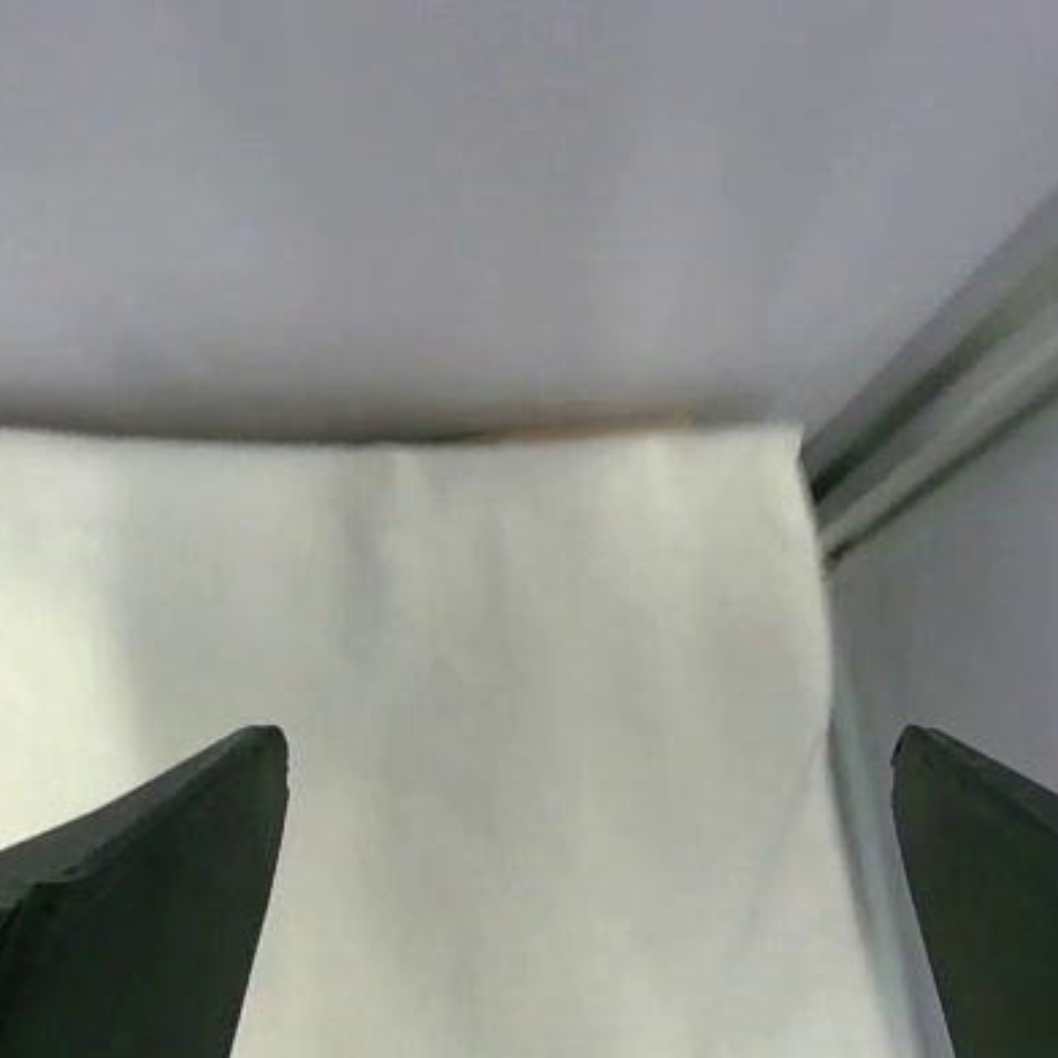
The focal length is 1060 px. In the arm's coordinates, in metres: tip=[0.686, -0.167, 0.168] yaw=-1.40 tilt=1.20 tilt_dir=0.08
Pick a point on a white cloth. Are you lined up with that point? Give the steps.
White cloth: pixel (566, 1013)
Spot straight below the gripper: (487, 848)
Offset right in the picture ≈ 0.020 m
Offset up in the picture ≈ -0.039 m
Picture right, in the arm's axes = (cos(yaw), sin(yaw)) = (cos(-1.40), sin(-1.40)) = (0.170, -0.985)
Picture up, in the arm's axes = (-sin(yaw), cos(yaw)) = (0.985, 0.170)
Move = offset right × picture right + offset up × picture up = 0.020 × (0.170, -0.985) + (-0.039) × (0.985, 0.170) = (-0.035, -0.026) m
Goal = tip + move = (0.686, -0.167) + (-0.035, -0.026) = (0.651, -0.193) m
Length of the move = √((-0.035)² + (-0.026)²) = 0.044 m
Lined up (within 0.02 m)? 0.044 ≥ 0.02, so no
